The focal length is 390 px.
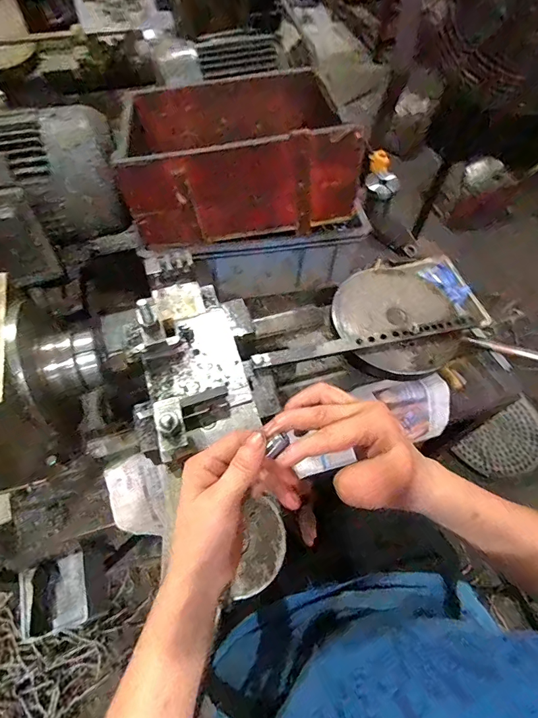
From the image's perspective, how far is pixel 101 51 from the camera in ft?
3.064

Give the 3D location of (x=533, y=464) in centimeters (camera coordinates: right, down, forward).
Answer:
(94.3, 37.5, 138.5)

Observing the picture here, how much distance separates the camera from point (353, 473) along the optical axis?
10.85 inches

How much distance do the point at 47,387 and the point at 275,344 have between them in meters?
0.319

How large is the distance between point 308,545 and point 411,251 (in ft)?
2.030

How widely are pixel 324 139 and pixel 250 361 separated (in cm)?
32.8

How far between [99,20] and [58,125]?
598 mm

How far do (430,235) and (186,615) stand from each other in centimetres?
212.6

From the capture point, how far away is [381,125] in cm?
224.9

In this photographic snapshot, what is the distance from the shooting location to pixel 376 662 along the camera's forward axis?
296 mm

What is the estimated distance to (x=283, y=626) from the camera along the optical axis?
0.494 m

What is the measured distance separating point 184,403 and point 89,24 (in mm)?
1054

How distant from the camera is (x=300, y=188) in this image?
1.941ft

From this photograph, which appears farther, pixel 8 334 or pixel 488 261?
pixel 488 261

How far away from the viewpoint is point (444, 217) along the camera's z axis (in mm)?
1961

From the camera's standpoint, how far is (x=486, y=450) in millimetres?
1373

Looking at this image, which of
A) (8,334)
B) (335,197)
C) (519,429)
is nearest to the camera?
(8,334)

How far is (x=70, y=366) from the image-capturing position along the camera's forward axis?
16.22 inches

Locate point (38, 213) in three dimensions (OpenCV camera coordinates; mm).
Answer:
(-343, -216, 578)

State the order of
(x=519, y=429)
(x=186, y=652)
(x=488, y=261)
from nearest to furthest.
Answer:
(x=186, y=652), (x=519, y=429), (x=488, y=261)

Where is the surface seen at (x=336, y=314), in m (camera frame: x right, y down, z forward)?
(0.101, -0.067, 0.582)

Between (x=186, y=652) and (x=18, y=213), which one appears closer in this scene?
(x=186, y=652)

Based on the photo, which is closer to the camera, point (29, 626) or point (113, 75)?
point (29, 626)
